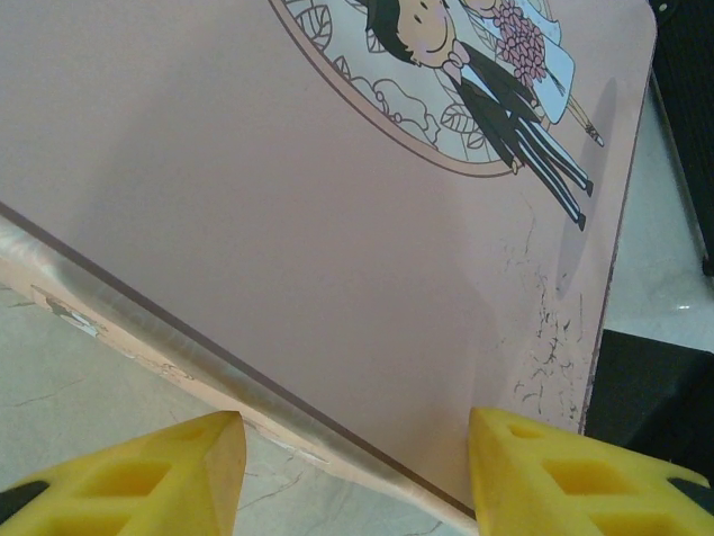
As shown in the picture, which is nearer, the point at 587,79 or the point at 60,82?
the point at 60,82

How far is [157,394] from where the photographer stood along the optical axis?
5.44 inches

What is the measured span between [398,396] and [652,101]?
0.47 metres

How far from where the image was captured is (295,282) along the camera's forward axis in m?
0.08

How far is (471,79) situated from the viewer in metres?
0.12

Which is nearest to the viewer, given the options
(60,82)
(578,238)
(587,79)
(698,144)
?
(60,82)

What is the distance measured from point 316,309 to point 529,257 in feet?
0.22

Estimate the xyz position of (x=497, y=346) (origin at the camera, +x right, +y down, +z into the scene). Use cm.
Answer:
(3.4, 1.9, 10.9)

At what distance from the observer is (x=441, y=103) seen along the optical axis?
0.376 feet

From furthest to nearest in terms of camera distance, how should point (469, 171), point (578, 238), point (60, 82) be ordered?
1. point (578, 238)
2. point (469, 171)
3. point (60, 82)

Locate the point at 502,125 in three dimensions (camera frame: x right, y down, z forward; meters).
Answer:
(0.041, -0.041, 0.126)

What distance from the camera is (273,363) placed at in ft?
0.26

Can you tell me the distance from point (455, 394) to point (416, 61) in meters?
0.08

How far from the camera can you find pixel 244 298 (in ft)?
0.26

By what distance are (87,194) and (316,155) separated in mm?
43

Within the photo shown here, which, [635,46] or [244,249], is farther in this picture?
[635,46]

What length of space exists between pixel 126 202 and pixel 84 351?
0.267 ft

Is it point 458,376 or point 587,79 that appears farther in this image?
point 587,79

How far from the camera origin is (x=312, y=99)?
0.09 m

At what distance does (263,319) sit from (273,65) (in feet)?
0.17

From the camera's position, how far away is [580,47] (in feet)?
0.52

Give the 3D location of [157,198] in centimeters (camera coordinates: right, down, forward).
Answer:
(-3.3, -1.2, 7.3)

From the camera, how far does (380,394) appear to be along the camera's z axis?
89 mm
